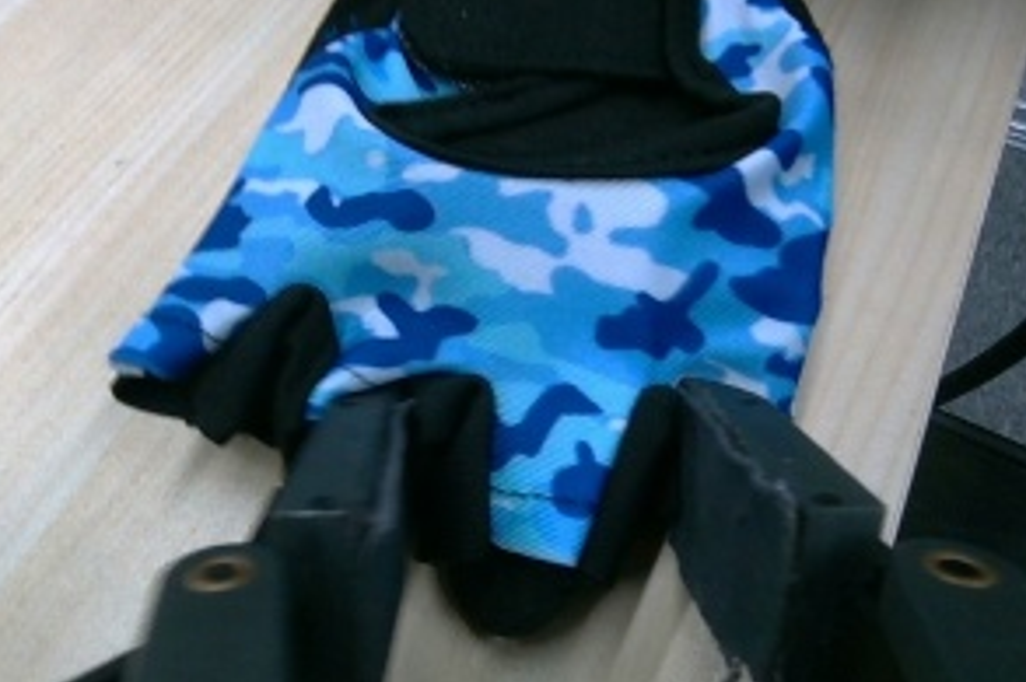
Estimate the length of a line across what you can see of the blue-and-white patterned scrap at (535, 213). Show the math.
Physical size ≈ 8.6 cm
Endpoints: (285, 97), (806, 338)
Size in the image = √((806 - 285)² + (338 - 97)²) = 574 px
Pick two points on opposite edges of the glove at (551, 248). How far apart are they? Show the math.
Physical size ≈ 8.9 cm
Endpoints: (290, 84), (791, 400)
Size in the image = √((791 - 290)² + (400 - 84)²) = 592 px
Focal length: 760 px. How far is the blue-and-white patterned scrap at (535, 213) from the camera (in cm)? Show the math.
Distance = focal length × physical size / size in the image = 760 × 8.6 / 574 = 11.4 cm
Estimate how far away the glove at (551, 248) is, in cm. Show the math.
Distance = focal length × physical size / size in the image = 760 × 8.9 / 592 = 11.4 cm
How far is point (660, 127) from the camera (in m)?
0.123
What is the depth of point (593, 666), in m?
0.103
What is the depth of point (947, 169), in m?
0.141
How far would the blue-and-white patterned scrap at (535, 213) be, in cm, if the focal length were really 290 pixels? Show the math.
Distance = focal length × physical size / size in the image = 290 × 8.6 / 574 = 4.3 cm
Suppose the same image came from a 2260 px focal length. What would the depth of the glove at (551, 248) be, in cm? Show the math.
Distance = focal length × physical size / size in the image = 2260 × 8.9 / 592 = 34.0 cm
